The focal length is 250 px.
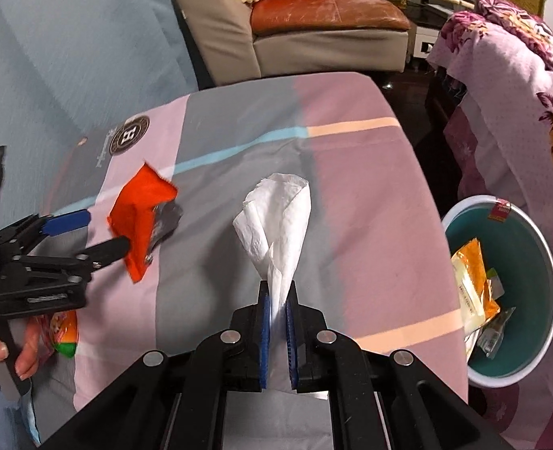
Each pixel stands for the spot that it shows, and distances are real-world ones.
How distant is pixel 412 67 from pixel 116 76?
1399 millimetres

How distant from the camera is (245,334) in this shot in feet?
0.260

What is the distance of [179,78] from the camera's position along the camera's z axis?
74.0 centimetres

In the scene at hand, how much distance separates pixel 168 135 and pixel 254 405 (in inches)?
12.64

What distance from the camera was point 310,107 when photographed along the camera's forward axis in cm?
26.6

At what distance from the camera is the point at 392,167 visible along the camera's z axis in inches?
8.35

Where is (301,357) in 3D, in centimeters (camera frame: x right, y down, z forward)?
(0.8, 4.1, 6.9)

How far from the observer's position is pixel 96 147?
34.1 centimetres

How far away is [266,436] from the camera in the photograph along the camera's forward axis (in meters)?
0.132

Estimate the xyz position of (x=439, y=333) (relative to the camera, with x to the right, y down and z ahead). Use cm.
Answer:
(12.2, 8.1, 14.3)

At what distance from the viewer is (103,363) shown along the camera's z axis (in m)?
0.175

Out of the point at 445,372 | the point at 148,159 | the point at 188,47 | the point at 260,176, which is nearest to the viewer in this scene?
the point at 445,372

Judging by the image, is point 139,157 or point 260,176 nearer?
point 260,176

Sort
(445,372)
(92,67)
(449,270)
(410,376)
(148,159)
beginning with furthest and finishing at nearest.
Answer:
(92,67) > (148,159) > (449,270) > (445,372) > (410,376)

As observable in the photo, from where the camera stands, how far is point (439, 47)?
421 mm

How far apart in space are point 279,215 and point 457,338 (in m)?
0.164

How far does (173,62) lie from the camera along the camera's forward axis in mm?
690

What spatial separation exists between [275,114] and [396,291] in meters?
0.226

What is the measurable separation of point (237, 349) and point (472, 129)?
63.0cm

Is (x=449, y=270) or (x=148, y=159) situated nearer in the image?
(x=449, y=270)

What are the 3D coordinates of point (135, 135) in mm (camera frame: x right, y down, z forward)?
(-218, -139, 322)

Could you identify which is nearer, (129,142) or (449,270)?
(449,270)

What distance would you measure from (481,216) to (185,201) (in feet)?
1.210
